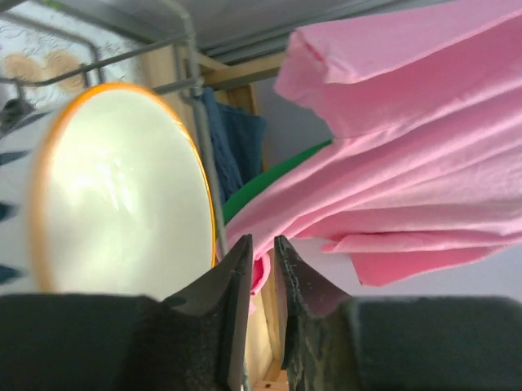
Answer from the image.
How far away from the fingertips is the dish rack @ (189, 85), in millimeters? 95mm
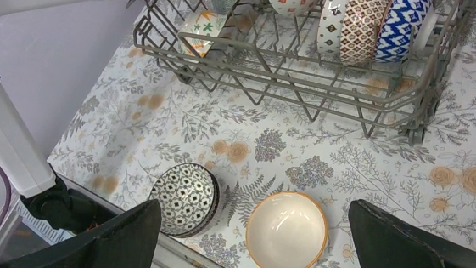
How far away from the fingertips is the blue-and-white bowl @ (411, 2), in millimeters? 385mm
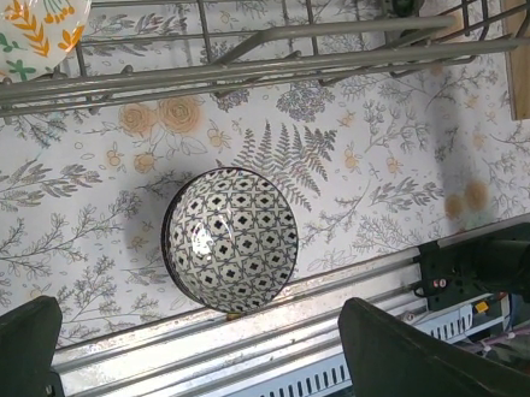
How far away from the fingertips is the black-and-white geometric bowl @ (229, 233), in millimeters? 221mm
